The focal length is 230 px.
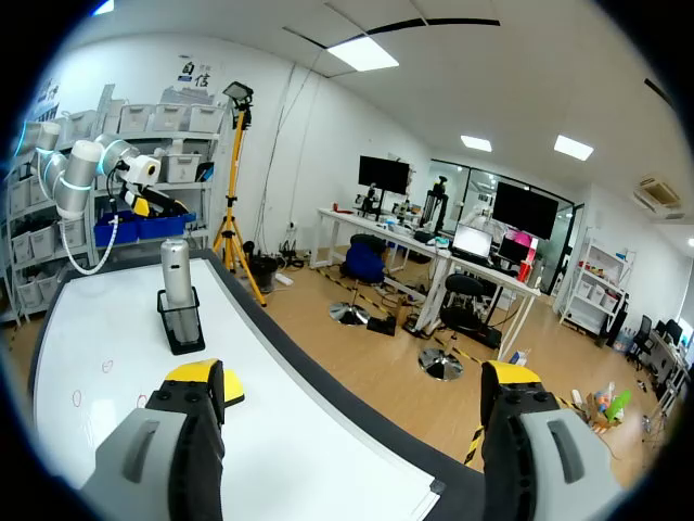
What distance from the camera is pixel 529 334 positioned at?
7.042 ft

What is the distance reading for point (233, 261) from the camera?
2.03 meters

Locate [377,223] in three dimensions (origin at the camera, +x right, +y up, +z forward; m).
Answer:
(0.262, 0.445, 2.352)

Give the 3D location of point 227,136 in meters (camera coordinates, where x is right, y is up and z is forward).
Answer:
(-1.329, 1.369, 1.871)

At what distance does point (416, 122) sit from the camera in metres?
3.62

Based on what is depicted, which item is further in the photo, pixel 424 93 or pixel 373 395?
pixel 424 93

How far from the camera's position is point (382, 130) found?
363.3cm

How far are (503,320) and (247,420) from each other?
121.27 inches

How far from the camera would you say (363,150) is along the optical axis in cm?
349.1

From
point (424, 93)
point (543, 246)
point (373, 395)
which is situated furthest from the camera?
point (543, 246)

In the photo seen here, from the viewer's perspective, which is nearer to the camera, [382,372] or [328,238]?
[382,372]

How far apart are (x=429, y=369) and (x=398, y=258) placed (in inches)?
94.74

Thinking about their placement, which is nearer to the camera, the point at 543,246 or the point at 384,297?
the point at 384,297

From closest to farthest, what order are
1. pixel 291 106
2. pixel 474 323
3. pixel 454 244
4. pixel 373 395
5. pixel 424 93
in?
pixel 373 395 < pixel 474 323 < pixel 454 244 < pixel 291 106 < pixel 424 93

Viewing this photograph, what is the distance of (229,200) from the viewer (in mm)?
1630

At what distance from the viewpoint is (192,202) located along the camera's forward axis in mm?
1864

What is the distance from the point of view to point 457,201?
5.24m

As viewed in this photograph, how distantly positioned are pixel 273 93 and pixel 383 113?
2.21m

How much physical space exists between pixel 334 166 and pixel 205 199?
6.427 ft

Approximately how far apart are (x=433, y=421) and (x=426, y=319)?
3.308 ft

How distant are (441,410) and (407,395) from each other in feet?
0.82

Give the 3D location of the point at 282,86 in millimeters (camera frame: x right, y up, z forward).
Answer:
(-851, 2172, 2045)

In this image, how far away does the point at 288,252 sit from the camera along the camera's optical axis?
2.95m
